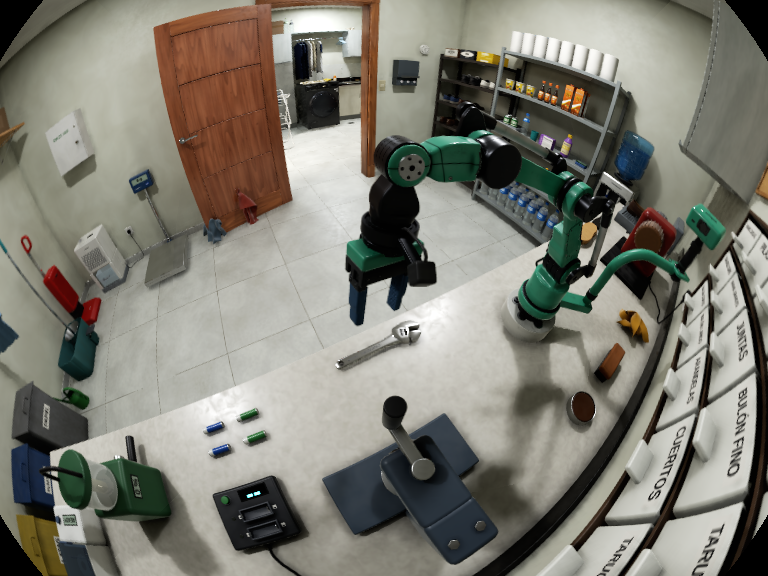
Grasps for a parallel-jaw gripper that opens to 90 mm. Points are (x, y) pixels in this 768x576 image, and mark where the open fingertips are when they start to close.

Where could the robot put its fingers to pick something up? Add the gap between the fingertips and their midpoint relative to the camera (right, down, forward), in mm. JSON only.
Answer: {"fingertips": [[55, 460], [57, 491]], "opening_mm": 52, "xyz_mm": [-498, 285, 96]}

